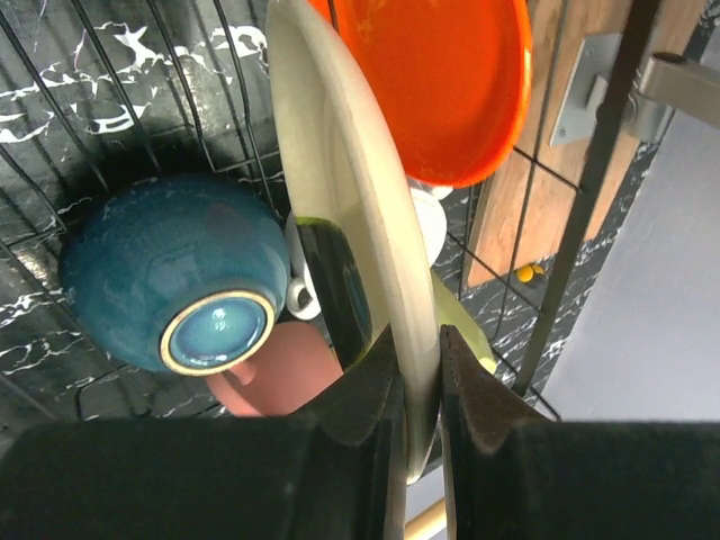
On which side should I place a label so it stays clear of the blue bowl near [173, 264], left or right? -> right
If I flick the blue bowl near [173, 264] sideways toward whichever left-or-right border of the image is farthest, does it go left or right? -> right
